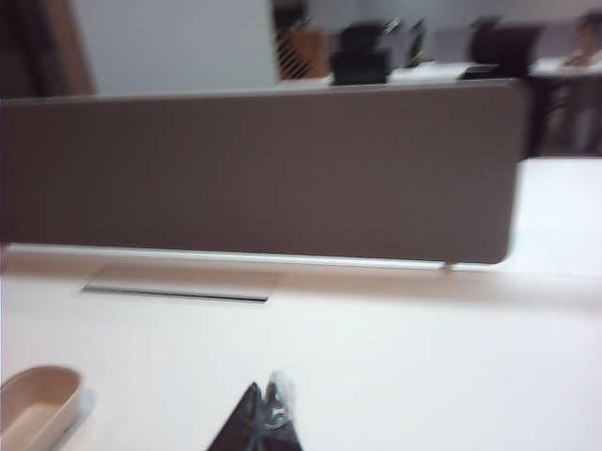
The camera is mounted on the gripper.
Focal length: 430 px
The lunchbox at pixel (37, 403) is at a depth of 57.7 cm.
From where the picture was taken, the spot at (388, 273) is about 85.0 cm away.
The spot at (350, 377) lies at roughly 59.7 cm from the camera.
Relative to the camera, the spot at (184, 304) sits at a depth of 79.4 cm.
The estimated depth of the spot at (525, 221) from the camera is 103.1 cm.
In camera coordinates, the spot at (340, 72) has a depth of 223.7 cm.
